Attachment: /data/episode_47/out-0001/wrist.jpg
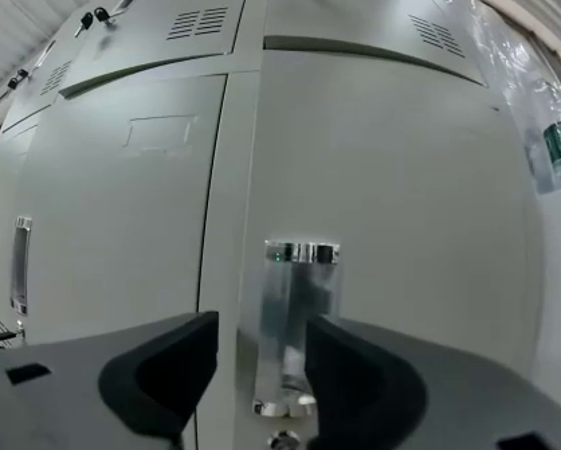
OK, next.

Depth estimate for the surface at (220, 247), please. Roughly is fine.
13 cm.
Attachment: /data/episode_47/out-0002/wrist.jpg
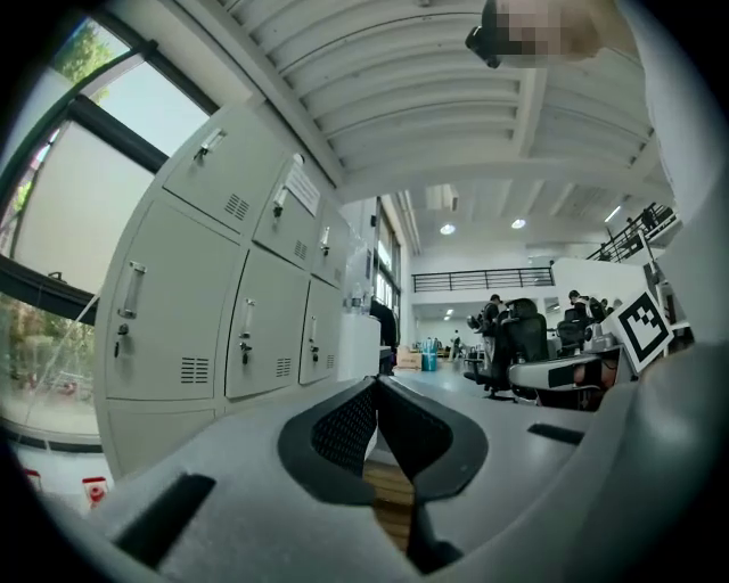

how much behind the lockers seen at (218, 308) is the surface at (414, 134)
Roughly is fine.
93 cm.
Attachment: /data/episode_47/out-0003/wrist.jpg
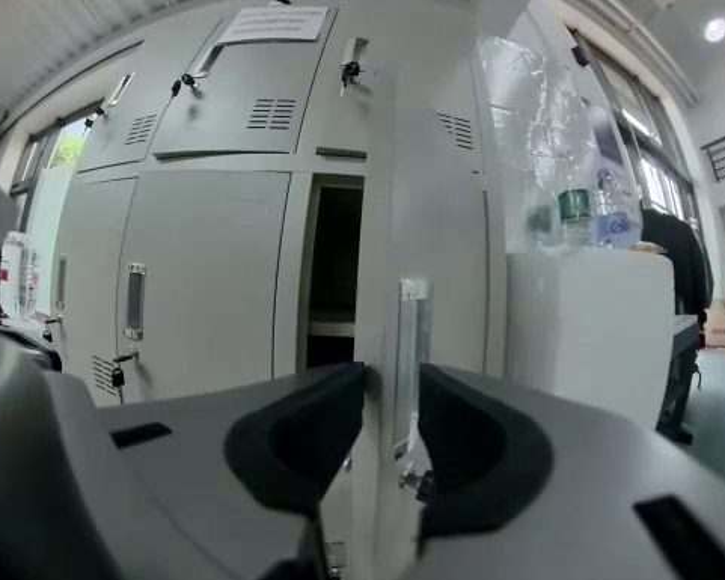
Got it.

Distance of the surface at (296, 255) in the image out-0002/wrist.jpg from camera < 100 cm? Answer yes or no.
Yes.
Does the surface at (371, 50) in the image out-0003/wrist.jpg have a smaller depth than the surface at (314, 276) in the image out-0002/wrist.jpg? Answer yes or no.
Yes.
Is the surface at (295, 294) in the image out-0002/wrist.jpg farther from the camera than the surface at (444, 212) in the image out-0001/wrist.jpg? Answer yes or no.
Yes.
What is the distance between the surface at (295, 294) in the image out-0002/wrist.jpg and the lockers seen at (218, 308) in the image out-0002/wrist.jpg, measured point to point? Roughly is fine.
29 cm.
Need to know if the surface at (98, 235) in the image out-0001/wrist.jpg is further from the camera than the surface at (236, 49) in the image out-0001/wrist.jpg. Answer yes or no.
No.
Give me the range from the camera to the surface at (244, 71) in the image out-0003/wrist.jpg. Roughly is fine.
27 cm.
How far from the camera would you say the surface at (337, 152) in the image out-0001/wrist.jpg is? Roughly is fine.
14 cm.
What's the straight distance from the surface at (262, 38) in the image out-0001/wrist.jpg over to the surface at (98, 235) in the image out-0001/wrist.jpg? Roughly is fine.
24 cm.
